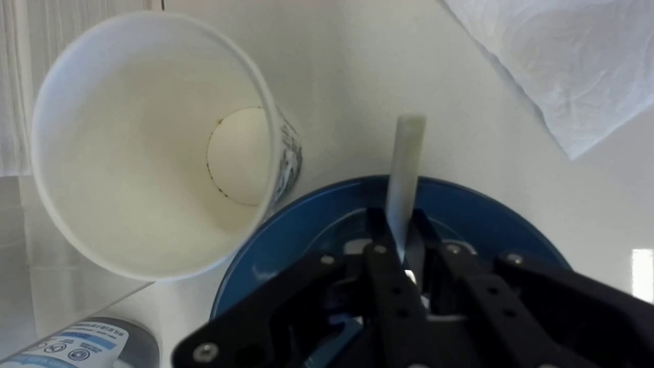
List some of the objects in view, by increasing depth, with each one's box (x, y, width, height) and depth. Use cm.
white paper cup: [32, 12, 269, 268], 18.6 cm
blue bowl: [211, 175, 359, 193], 18.8 cm
white paper towel: [445, 0, 209, 158], 21.0 cm
bottle with white label: [0, 317, 159, 51], 22.8 cm

